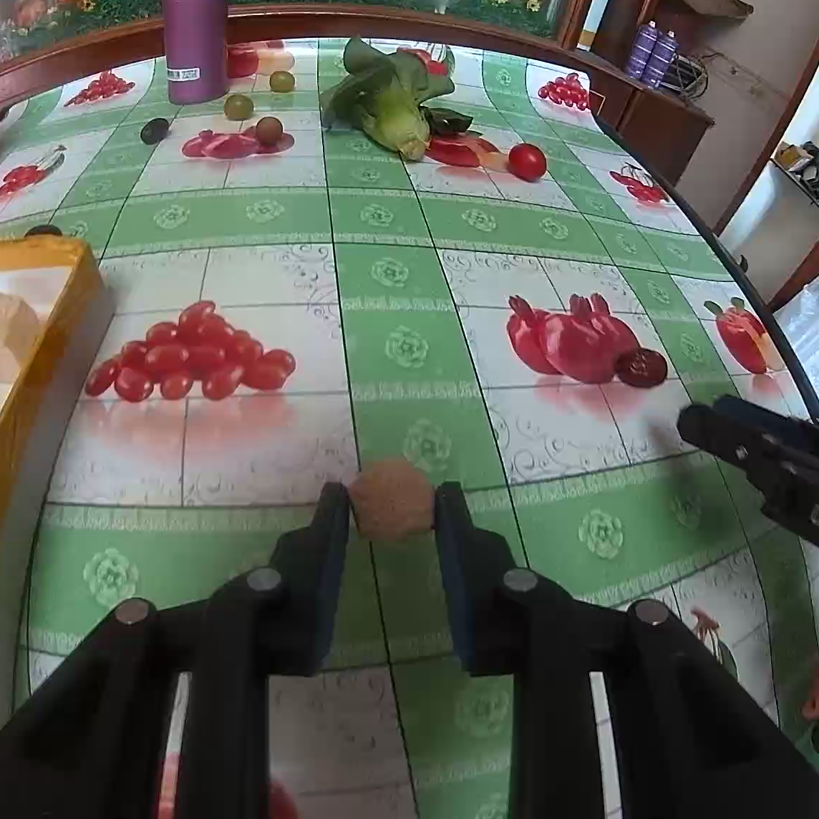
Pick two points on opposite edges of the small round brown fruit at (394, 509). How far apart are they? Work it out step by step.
Real span ≈ 2.4 cm
Endpoints: (383, 459), (402, 539)
Apparent span = sqrt((402 - 383)^2 + (539 - 459)^2) = 82 px
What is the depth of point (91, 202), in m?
0.231
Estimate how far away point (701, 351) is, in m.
0.239
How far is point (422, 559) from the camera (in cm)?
14.8
